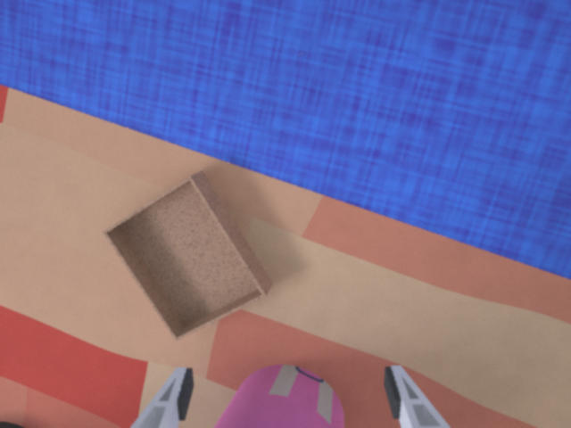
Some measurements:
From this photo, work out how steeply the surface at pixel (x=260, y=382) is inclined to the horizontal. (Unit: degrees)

85

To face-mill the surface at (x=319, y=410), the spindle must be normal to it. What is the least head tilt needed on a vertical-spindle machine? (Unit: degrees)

86

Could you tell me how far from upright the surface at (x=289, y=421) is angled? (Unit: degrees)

4

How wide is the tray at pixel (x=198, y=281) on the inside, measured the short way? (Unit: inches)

2

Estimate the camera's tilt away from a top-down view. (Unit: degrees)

19

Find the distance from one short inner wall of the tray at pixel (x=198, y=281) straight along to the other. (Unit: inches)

3

